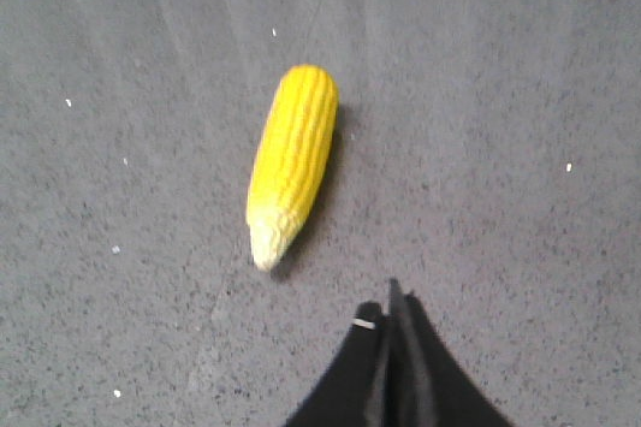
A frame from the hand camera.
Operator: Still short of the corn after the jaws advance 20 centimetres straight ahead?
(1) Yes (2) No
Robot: 1
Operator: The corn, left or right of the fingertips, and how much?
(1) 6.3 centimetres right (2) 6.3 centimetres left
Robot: 2
